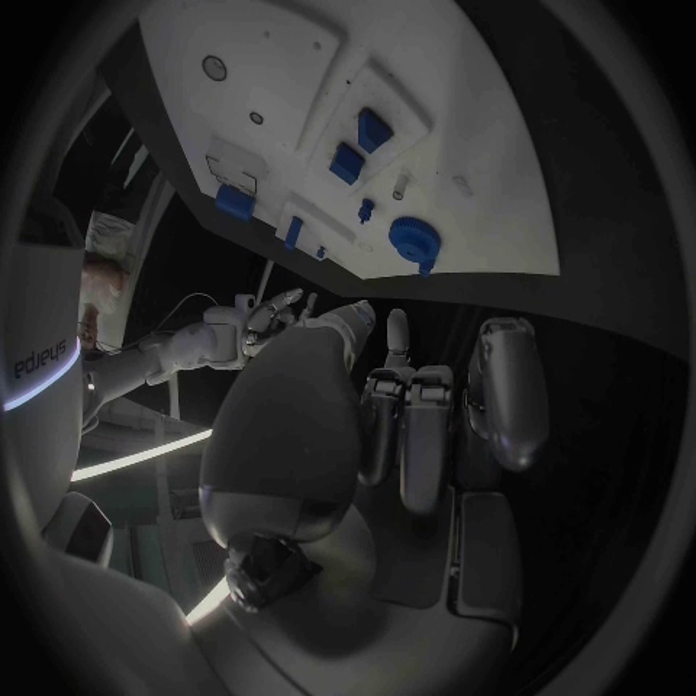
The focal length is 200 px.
Which is nearer to the camera, would you say: pixel 225,208 or pixel 422,144?
a: pixel 225,208
b: pixel 422,144
-> b
Which is nearer to the camera, would you say: pixel 429,210 or pixel 299,199?
a: pixel 299,199
b: pixel 429,210
-> b
Which is nearer to the camera, would you say: pixel 353,206 or pixel 477,215?
a: pixel 353,206
b: pixel 477,215
-> b
How far is pixel 422,144 from pixel 225,208?
a: 26.8 centimeters
b: 43.1 centimeters
-> a
